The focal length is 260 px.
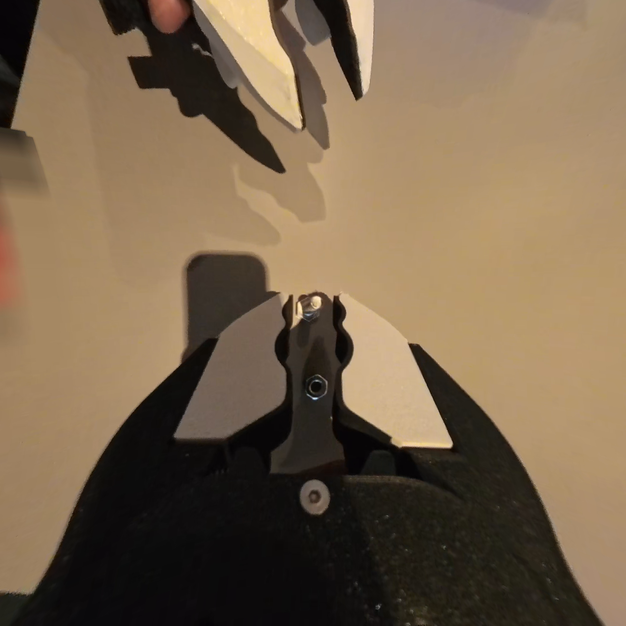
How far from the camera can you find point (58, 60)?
159mm

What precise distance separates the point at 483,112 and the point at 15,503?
15.78 inches

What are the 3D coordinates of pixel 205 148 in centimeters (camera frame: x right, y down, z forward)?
(-7.0, -10.7, 17.1)

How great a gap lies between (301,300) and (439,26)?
26.1 cm

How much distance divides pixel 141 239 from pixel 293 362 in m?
0.118

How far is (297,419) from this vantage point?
16.3 cm

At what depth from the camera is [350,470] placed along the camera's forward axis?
0.165 m

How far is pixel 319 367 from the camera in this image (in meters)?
0.169

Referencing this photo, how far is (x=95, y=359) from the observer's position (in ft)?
0.479

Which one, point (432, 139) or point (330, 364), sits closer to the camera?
point (330, 364)

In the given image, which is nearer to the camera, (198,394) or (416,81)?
(198,394)

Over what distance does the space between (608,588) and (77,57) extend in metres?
0.507

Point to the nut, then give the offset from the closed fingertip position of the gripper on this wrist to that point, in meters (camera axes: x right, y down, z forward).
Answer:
(316,387), offset (0.002, 0.058, 0.023)

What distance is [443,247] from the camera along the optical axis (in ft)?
0.646

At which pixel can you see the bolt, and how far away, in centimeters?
(309, 305), 16.1 centimeters

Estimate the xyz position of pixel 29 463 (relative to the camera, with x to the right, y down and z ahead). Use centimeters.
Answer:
(-14.6, 7.7, 13.5)

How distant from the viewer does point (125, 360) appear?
14.9 centimetres

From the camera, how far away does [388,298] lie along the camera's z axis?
0.604 ft

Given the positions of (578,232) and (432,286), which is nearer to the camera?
(432,286)
